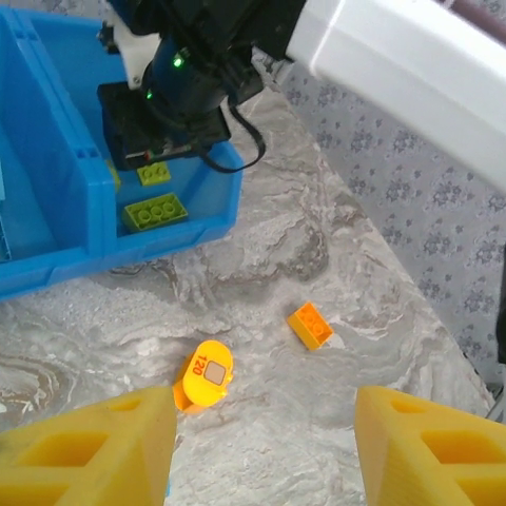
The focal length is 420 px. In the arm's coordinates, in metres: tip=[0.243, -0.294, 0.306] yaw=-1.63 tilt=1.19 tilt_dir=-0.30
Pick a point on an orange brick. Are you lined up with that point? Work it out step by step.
Orange brick: pixel (309, 325)
Where the gripper would land if lowered straight down: below the picture
Error right in the picture ≈ 0.212 m
Error up in the picture ≈ 0.206 m
Picture right, in the arm's axes = (cos(yaw), sin(yaw)) = (cos(-1.63), sin(-1.63)) = (-0.059, -0.998)
Picture up, in the arm's axes = (-sin(yaw), cos(yaw)) = (0.998, -0.059)
Move = error right · picture right + error up · picture up = 0.212 · (-0.059, -0.998) + 0.206 · (0.998, -0.059) = (0.193, -0.224) m
Target = tip + move = (0.243, -0.294) + (0.193, -0.224) = (0.436, -0.518) m
Distance to move = √(0.193² + (-0.224)²) = 0.296 m
Lined up (within 0.02 m)? 0.296 ≥ 0.02, so no
